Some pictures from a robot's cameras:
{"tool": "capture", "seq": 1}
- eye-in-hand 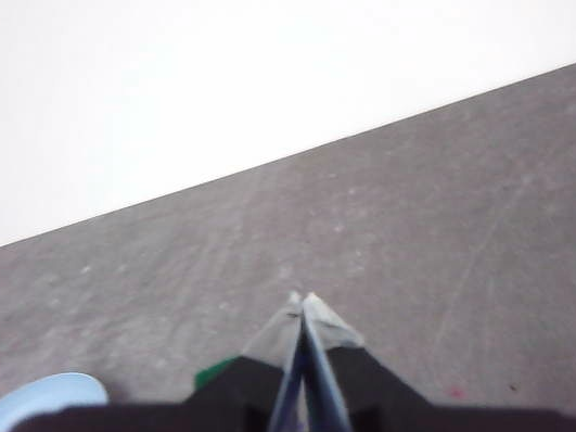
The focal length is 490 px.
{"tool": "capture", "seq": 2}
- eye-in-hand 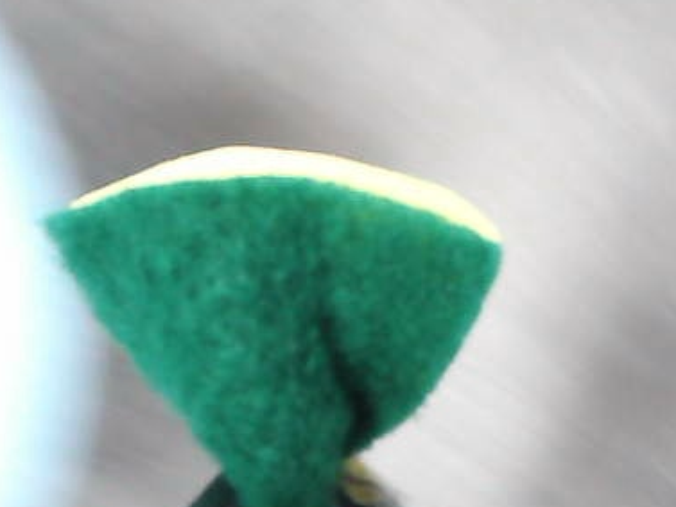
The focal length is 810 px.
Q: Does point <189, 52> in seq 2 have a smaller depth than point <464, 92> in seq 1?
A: yes
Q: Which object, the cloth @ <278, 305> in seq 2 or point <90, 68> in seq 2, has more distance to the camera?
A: point <90, 68> in seq 2
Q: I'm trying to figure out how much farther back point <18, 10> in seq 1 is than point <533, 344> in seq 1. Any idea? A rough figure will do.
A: about 0.41 m
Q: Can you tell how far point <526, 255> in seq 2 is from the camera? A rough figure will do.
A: about 0.30 m
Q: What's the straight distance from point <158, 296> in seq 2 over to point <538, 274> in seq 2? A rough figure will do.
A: about 0.22 m
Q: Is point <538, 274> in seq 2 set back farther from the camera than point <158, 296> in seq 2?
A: yes
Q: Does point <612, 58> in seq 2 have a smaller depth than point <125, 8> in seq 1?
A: yes
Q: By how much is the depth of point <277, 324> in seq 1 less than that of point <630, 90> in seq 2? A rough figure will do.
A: 0.21 m
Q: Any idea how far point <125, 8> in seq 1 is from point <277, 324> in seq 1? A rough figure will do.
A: about 0.74 m
